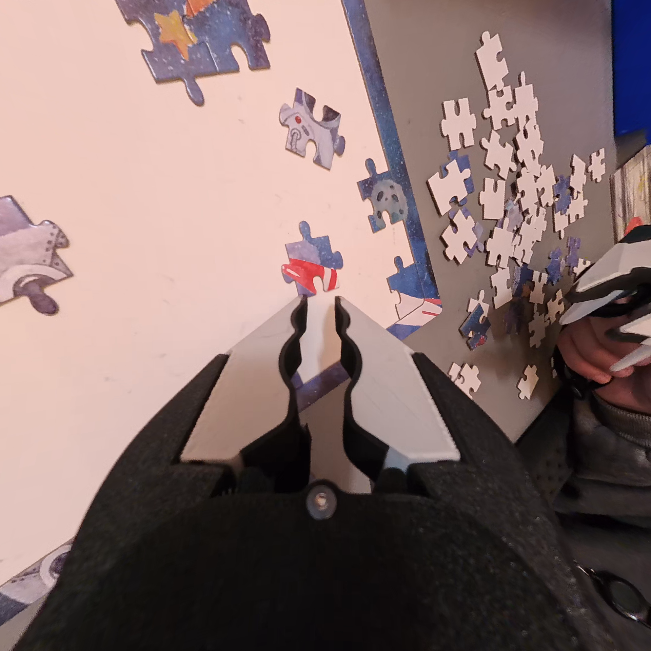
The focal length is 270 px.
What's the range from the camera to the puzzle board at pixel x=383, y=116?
About 16.7 cm
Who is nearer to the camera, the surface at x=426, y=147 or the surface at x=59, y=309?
The surface at x=59, y=309
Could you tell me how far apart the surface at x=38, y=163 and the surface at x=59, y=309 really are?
About 5.4 cm
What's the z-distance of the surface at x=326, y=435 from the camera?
About 17.6 cm
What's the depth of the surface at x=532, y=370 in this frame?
About 29.1 cm
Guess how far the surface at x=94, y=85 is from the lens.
About 10.5 cm
